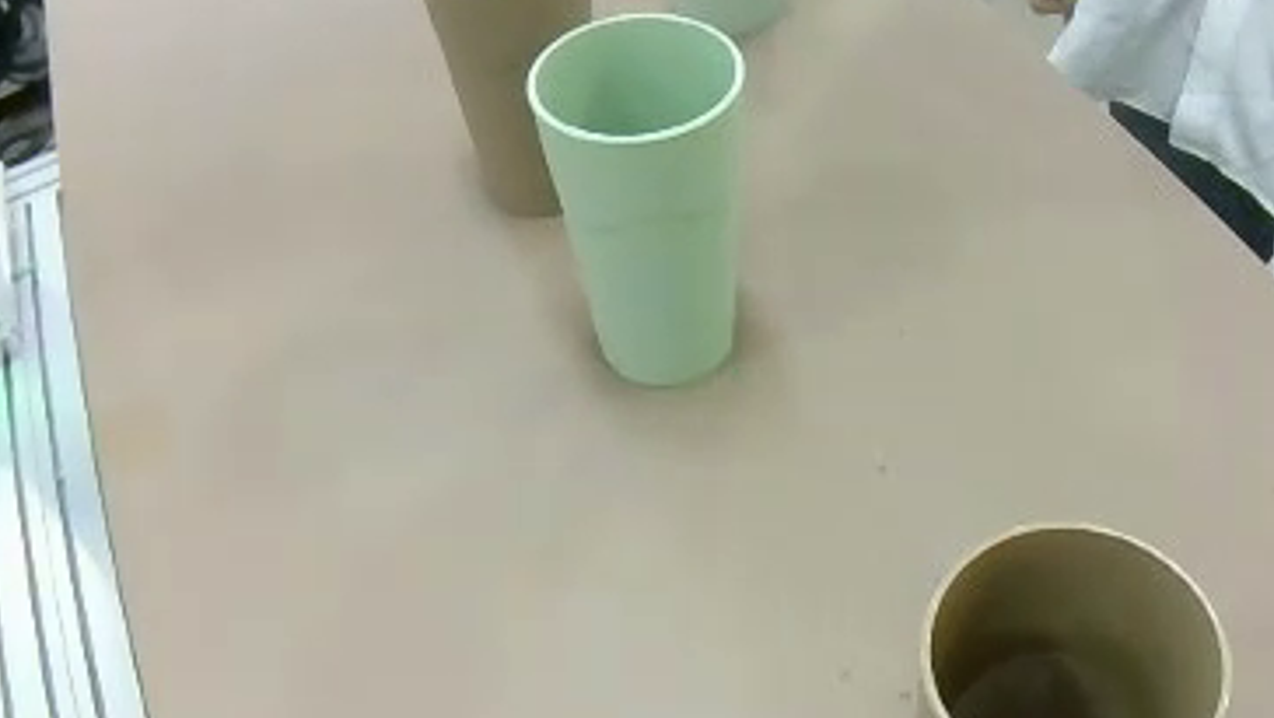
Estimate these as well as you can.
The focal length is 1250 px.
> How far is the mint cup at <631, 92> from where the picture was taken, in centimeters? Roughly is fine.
Around 55 centimeters.
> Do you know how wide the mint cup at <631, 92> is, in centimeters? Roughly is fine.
I'd say 7 centimeters.
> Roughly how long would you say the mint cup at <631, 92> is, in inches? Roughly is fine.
I make the mint cup at <631, 92> about 7 inches.
